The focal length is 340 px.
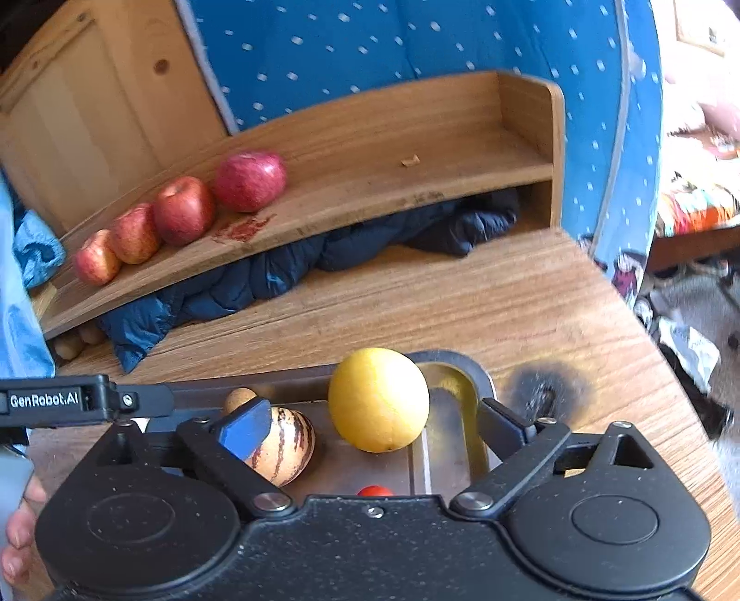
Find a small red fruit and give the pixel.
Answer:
(375,490)

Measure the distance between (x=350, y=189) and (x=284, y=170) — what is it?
0.069 m

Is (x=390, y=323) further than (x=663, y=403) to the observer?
Yes

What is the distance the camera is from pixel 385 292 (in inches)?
11.66

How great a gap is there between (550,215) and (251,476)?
1.070ft

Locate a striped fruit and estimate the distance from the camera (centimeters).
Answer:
(287, 449), 17.7 centimeters

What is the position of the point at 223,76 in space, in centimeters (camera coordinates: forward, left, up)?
(26.1, 15.2, 24.5)

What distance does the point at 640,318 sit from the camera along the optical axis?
0.919 meters

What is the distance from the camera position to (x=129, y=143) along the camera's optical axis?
28.9cm

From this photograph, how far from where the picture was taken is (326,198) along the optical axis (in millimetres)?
293

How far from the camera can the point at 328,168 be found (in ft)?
1.102

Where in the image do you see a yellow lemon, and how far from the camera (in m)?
(378, 400), 0.168 m

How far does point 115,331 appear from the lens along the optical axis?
1.022ft

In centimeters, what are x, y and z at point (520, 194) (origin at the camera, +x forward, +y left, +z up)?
(30.3, -14.3, 12.2)

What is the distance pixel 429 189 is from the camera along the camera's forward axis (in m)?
0.265

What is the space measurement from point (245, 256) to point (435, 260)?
17.9cm

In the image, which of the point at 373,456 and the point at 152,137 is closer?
the point at 373,456

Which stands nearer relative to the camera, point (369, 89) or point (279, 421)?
point (279, 421)

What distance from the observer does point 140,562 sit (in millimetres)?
33

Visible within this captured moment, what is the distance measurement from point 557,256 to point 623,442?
0.238 meters
